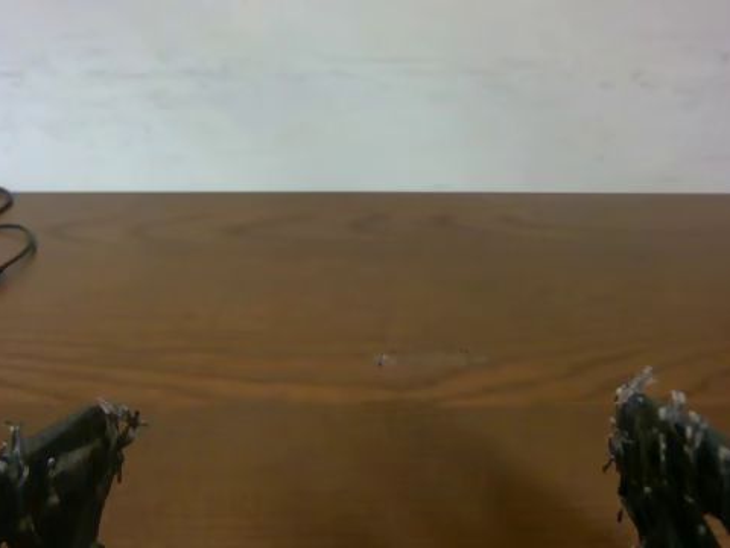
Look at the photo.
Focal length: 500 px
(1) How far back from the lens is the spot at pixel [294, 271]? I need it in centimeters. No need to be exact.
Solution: ~46 centimeters
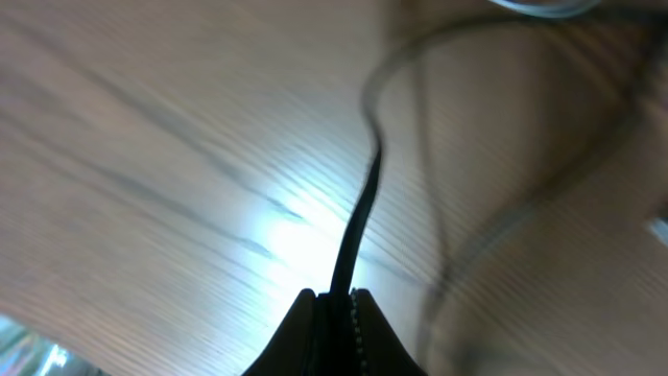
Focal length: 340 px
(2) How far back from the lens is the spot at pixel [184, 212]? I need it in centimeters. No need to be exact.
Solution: ~27 centimeters
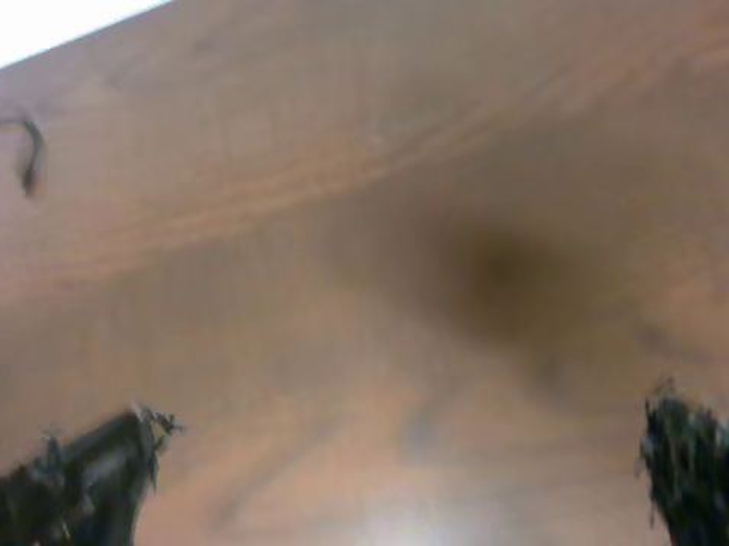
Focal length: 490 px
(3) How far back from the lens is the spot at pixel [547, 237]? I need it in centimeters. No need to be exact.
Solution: ~35 centimeters
